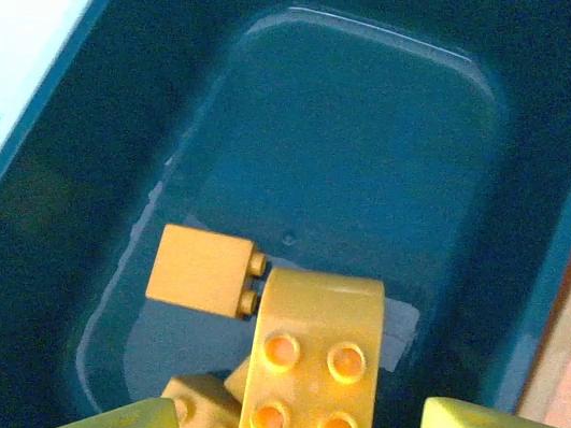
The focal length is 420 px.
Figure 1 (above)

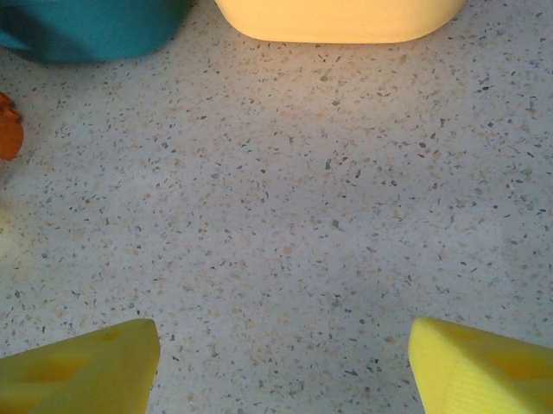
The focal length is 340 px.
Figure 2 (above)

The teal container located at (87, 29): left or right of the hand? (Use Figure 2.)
Left
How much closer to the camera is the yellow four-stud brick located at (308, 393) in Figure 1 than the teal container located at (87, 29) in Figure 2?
80 millimetres
